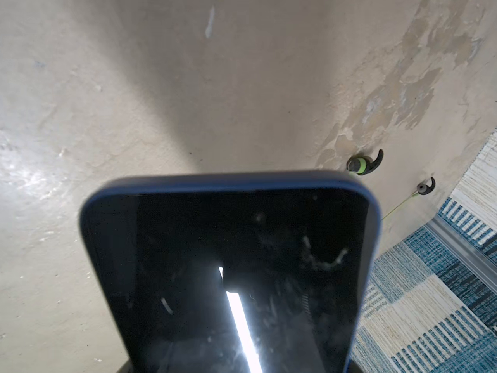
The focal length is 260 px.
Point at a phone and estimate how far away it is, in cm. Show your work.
Location: (234, 347)
Opposite edges: (116, 324), (357, 315)
Size in the image = sqrt((357 - 116)^2 + (324 - 315)^2) = 241 px
Physical size: about 7.0 cm
Distance from the camera = focal length * physical size / size in the image = 260 * 7.0 / 241 = 7.6 cm
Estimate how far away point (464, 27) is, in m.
0.181
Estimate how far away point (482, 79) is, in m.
0.251
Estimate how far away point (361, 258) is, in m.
0.066
